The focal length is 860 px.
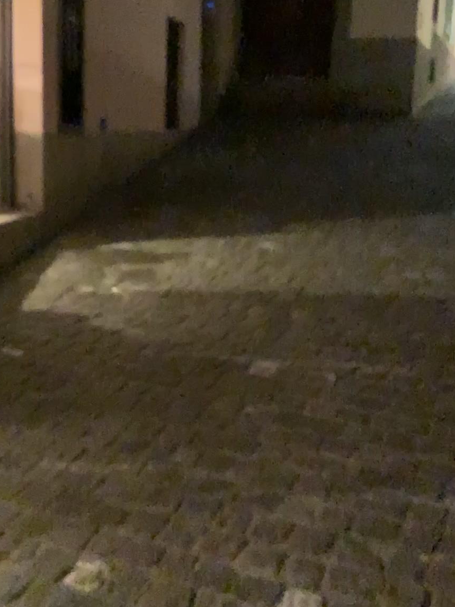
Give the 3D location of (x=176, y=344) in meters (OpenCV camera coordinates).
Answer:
(-0.19, 0.15, 3.23)

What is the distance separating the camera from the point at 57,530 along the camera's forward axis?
6.92ft

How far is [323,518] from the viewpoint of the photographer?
2.18 meters

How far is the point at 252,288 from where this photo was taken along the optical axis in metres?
3.82

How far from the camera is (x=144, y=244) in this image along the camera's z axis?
446 cm

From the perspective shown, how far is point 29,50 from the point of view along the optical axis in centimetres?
453

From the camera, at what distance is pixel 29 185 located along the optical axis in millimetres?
4658

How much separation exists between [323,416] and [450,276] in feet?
5.08

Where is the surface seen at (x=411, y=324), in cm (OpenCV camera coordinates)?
(73, 8, 341)

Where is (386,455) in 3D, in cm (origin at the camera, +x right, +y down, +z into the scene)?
(45, 43, 247)

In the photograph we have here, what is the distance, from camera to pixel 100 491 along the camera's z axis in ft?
7.48

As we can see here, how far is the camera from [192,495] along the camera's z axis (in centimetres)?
227

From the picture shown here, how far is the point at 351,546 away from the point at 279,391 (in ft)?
2.75

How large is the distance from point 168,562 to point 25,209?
2996 millimetres

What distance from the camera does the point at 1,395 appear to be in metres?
2.79
